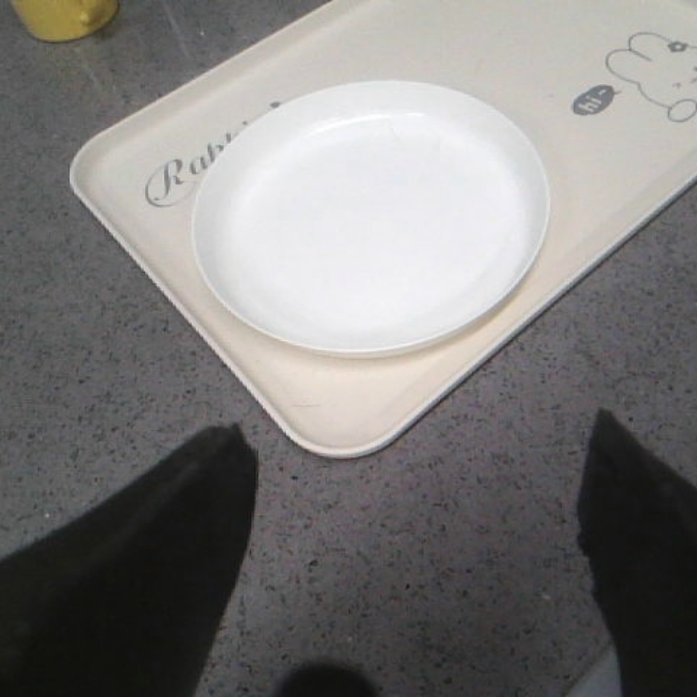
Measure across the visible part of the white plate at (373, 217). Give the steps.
Actual span ≈ 18.1 cm
Edge pixels: (193, 218), (548, 218)
Span in the image = 548 - 193 = 355 px
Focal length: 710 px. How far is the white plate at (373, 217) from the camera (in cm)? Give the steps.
Depth = focal length × actual span / span in the image = 710 × 18.1 / 355 = 36.2 cm
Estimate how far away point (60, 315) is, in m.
0.366
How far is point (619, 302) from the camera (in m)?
0.345
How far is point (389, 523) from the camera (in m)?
0.294
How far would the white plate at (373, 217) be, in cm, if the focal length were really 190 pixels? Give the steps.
Depth = focal length × actual span / span in the image = 190 × 18.1 / 355 = 9.7 cm
